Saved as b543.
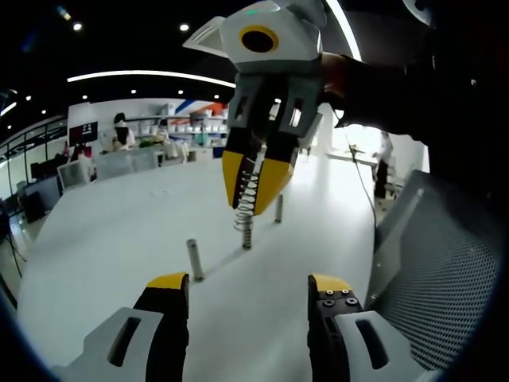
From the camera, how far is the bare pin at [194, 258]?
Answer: Approximately 172 mm.
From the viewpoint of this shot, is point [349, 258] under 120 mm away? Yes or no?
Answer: No.
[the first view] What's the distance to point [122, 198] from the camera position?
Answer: Approximately 458 mm.
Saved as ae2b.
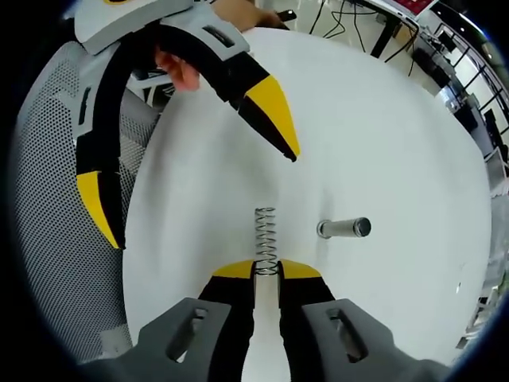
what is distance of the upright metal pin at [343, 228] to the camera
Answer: Approximately 90 mm.
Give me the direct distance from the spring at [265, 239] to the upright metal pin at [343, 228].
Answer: Approximately 64 mm.
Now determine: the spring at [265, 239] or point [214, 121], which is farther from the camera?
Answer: Point [214, 121].
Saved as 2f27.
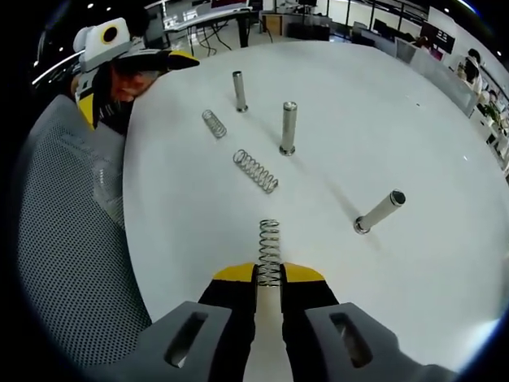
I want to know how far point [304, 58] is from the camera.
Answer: Approximately 339 mm.
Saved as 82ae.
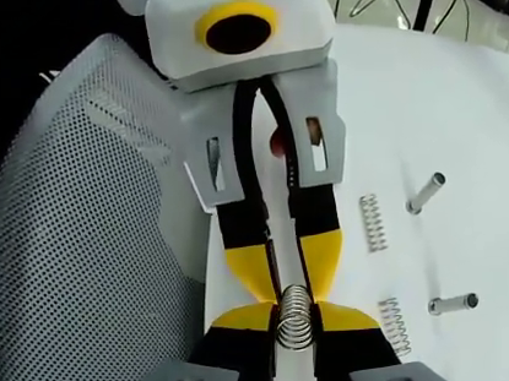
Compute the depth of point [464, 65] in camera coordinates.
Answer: Approximately 303 mm.
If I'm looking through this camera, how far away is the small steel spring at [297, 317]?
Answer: Approximately 109 mm.
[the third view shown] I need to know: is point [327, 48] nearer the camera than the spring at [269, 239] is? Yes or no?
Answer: No.
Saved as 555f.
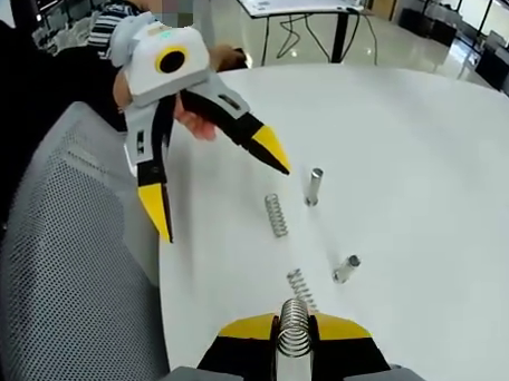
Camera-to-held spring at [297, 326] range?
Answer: Approximately 105 mm.
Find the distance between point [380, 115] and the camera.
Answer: Approximately 373 mm.
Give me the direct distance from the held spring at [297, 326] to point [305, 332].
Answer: Approximately 6 mm.
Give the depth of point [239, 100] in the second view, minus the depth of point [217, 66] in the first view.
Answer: -2883 mm.
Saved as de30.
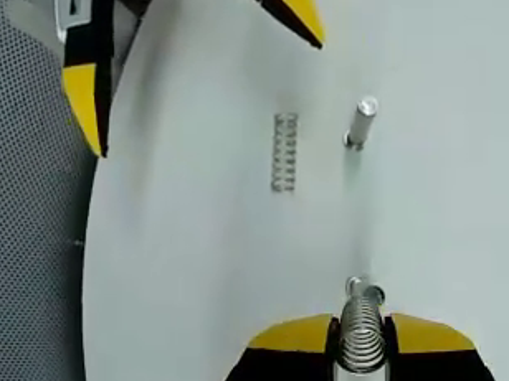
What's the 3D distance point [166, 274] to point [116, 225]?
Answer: Approximately 53 mm.
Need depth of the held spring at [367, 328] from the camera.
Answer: Approximately 110 mm.
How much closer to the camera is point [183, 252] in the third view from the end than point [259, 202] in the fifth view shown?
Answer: 53 mm.
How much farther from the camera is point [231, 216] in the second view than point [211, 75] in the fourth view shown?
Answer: 35 mm.
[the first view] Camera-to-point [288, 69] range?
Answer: Approximately 112 mm.
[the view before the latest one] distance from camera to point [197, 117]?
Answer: Approximately 239 mm.
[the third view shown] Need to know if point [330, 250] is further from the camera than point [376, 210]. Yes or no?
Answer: Yes.
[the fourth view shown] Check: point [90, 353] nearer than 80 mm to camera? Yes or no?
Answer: No.
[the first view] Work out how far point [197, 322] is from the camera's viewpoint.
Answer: Approximately 128 mm.
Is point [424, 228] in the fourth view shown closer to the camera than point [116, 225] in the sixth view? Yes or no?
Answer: Yes.
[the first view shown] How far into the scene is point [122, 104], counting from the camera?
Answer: Approximately 2906 mm.
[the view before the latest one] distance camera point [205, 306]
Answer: Approximately 225 mm.
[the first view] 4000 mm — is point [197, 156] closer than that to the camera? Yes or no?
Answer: Yes.
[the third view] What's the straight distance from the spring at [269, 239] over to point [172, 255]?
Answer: Approximately 88 mm.
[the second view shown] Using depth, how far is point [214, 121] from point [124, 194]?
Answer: Approximately 133 mm.
